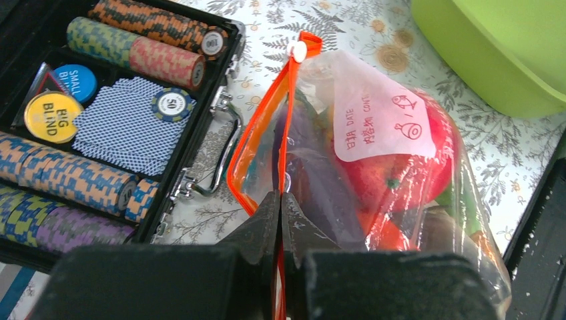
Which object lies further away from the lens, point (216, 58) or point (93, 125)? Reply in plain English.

Of point (216, 58) and point (93, 125), the one with the larger depth is point (216, 58).

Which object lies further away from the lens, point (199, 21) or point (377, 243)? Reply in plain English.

Of point (199, 21) and point (377, 243), the one with the larger depth is point (199, 21).

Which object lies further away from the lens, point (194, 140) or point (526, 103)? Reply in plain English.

Of point (194, 140) and point (526, 103), the one with the larger depth is point (526, 103).

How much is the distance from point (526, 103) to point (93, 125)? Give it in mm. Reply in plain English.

The estimated distance from point (93, 125) to point (526, 103) is 468 mm.

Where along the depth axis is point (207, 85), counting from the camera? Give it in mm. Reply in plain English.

Point (207, 85) lies at roughly 293 mm from the camera.

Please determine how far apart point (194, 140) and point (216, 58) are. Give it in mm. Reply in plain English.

Between point (194, 140) and point (216, 58), the distance is 108 mm.

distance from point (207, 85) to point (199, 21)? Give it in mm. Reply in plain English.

The actual distance between point (207, 85) and point (199, 21) is close to 94 mm.

